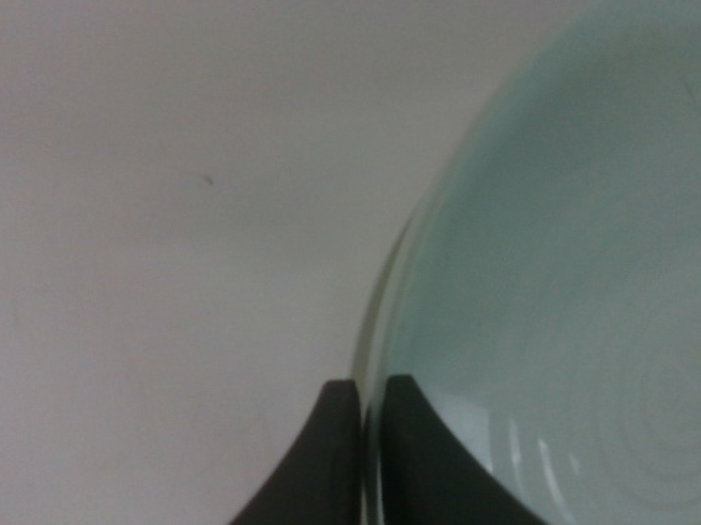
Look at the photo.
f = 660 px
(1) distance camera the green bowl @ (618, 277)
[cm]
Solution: 13.9 cm.
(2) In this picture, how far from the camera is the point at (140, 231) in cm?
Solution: 15.4 cm.
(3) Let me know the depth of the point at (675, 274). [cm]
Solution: 14.2 cm.
